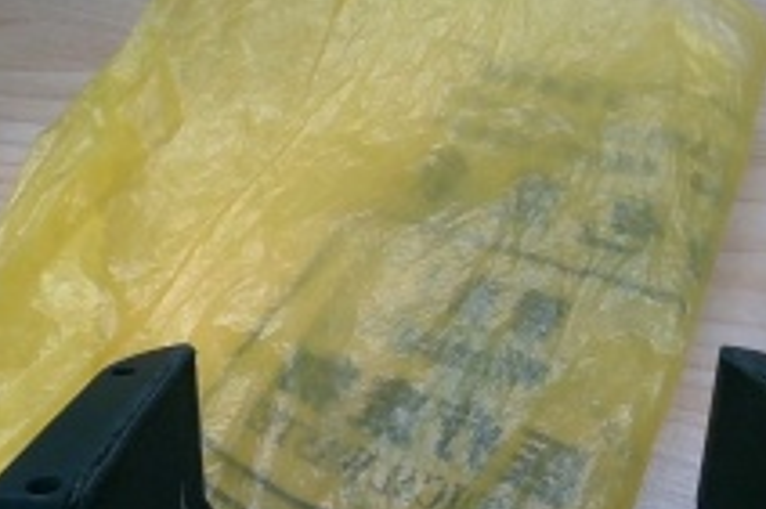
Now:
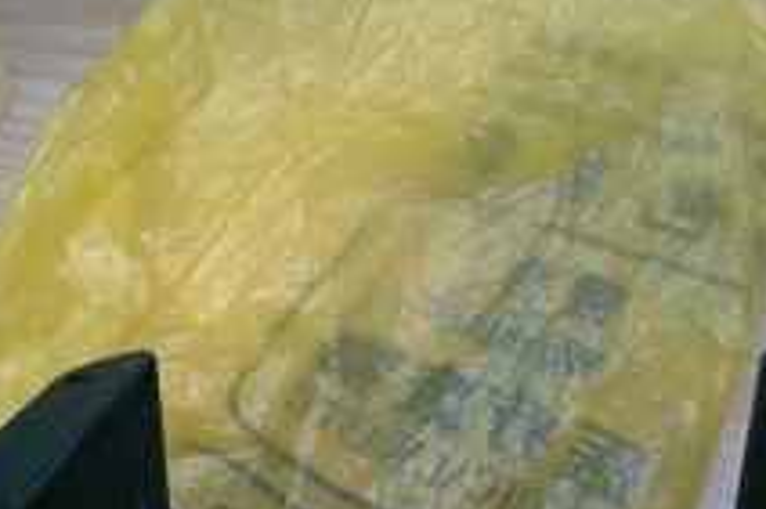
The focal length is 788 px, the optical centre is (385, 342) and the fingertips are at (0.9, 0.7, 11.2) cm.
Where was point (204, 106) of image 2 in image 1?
[171, 145]
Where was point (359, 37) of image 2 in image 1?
[317, 75]
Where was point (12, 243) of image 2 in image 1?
out of view
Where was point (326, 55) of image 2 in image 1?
[286, 93]
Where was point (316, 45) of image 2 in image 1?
[276, 83]
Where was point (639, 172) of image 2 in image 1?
[580, 192]
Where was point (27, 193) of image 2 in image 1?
[2, 231]
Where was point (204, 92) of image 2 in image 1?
[170, 131]
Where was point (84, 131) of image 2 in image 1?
[57, 172]
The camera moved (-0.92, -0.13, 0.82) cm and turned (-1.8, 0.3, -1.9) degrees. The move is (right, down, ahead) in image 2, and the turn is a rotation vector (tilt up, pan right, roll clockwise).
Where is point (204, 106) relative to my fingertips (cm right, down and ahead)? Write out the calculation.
Match in image 1: (171, 145)
Lens distortion: small
Without the rotation = (171, 145) rotated by (1.8, -0.3, 1.9) degrees = (172, 111)
Parallax in x = 172 - 204 = -32 px
Pixels from centre = 172 - 385 = -213 px
Depth = (focal length * move right - pixels from centre * move ahead) / parallax = (788 * (-0.92) - (-213) * 0.82) / (-32) = (-724.96 - (-174.66)) / (-32) = -550.3 / (-32) = 17.2 cm
Right of the camera = (x - centre x) * depth / focal length = (204 - 385) * 17.2 / 788 = -4.0 cm
Down from the camera = (y - centre y) * depth / focal length = (106 - 342) * 17.2 / 788 = -5.2 cm
Offset = (right, down, depth) - fingertips = (-4.0, -5.2, 17.2) - (0.9, 0.7, 11.2) = (-4.9, -5.9, 6.0) cm
If I closed now, would that point be between the fingertips? no
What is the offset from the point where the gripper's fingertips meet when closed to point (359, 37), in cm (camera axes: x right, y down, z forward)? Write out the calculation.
Match in image 1: (317, 75)
Lens distortion: small
Without the rotation = (317, 75) rotated by (1.8, -0.3, 1.9) degrees = (321, 45)
Parallax in x = 321 - 359 = -38 px
Pixels from centre = 321 - 385 = -64 px
Depth = (focal length * move right - pixels from centre * move ahead) / parallax = (788 * (-0.92) - (-64) * 0.82) / (-38) = (-724.96 - (-52.48)) / (-38) = -672.48 / (-38) = 17.7 cm
Right of the camera = (x - centre x) * depth / focal length = (359 - 385) * 17.7 / 788 = -0.6 cm
Down from the camera = (y - centre y) * depth / focal length = (37 - 342) * 17.7 / 788 = -6.9 cm
Offset = (right, down, depth) - fingertips = (-0.6, -6.9, 17.7) - (0.9, 0.7, 11.2) = (-1.5, -7.6, 6.5) cm
If I closed now, would that point be between the fingertips? no
